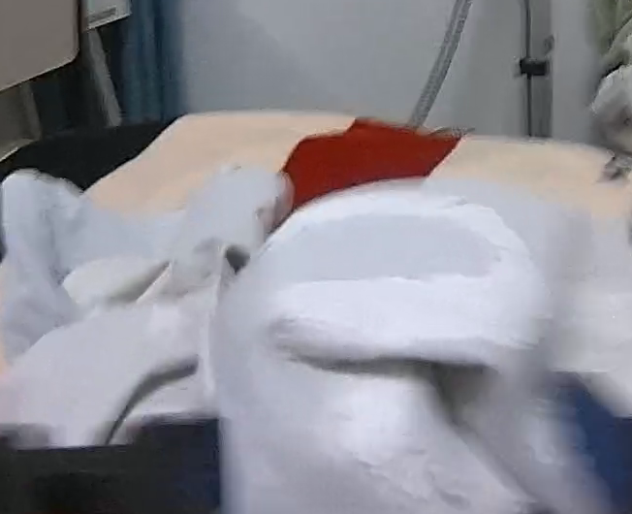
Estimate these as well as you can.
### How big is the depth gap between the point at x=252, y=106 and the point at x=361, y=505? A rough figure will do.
The point at x=252, y=106 is farther by 161 cm.

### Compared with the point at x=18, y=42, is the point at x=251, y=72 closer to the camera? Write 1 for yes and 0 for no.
0

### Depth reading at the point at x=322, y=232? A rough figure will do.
I'd estimate 14 cm.

